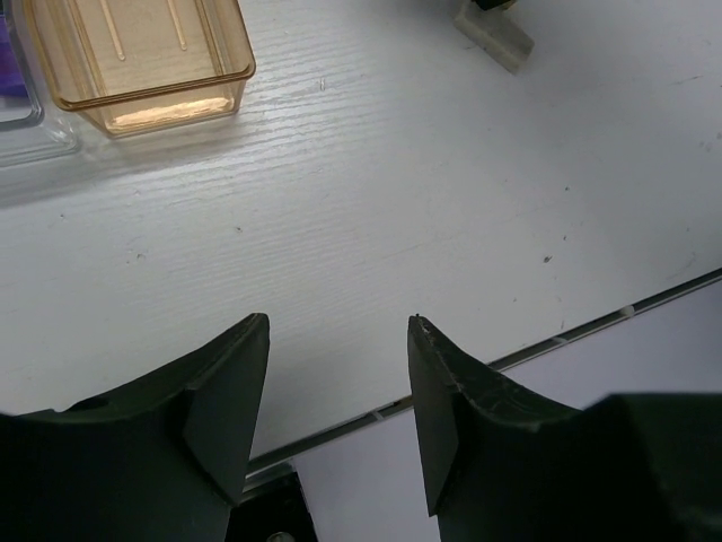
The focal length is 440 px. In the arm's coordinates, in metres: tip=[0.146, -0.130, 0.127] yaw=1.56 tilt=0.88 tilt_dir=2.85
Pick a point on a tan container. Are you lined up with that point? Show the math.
Tan container: pixel (137, 64)
Going straight down, the gripper lands at: (280, 294)
Gap right in the picture ≈ -0.076 m
Gap up in the picture ≈ 0.124 m
Picture right, in the arm's axes = (cos(yaw), sin(yaw)) = (cos(1.56), sin(1.56)) = (0.011, 1.000)
Picture up, in the arm's axes = (-sin(yaw), cos(yaw)) = (-1.000, 0.011)
Move = gap right × picture right + gap up × picture up = -0.076 × (0.011, 1.000) + 0.124 × (-1.000, 0.011) = (-0.125, -0.075) m
Target = tip + move = (0.146, -0.130) + (-0.125, -0.075) = (0.021, -0.205) m
Distance to move = √((-0.125)² + (-0.075)²) = 0.146 m
Lined up (within 0.02 m)? 0.146 ≥ 0.02, so no
